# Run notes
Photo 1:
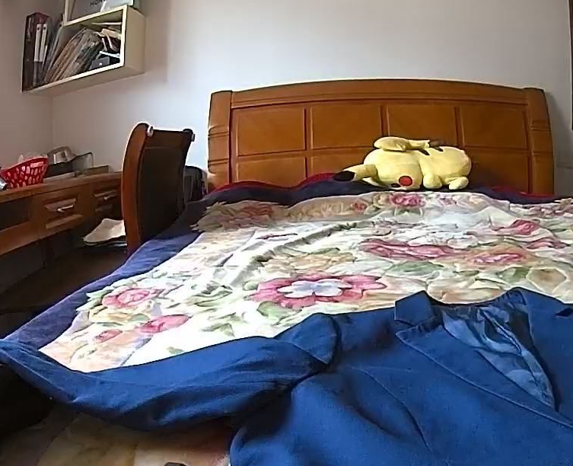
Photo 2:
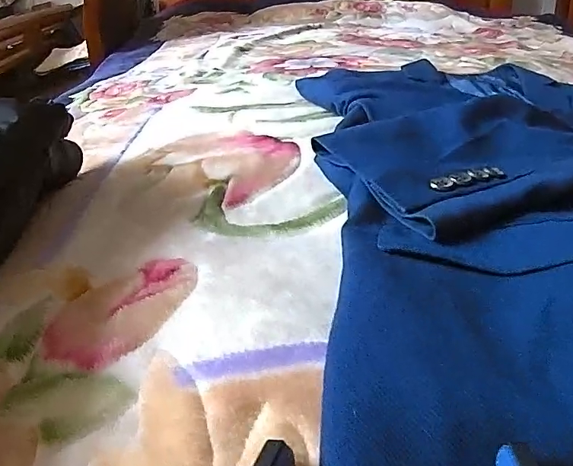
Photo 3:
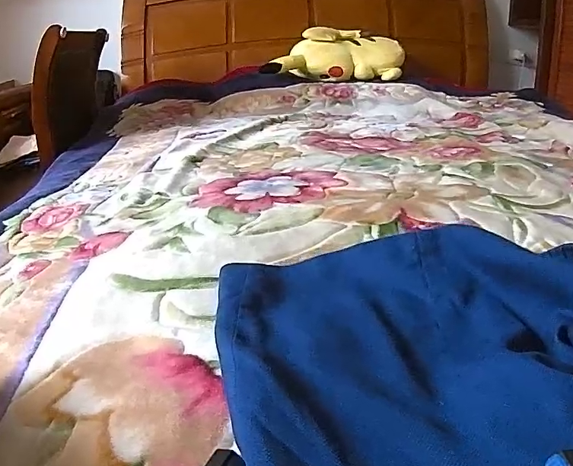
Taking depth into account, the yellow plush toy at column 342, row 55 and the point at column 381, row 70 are 0.14 m apart.
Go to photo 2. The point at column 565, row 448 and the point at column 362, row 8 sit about 1.57 m from each other.
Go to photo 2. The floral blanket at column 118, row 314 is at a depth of 0.20 m.
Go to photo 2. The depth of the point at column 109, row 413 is 0.15 m.
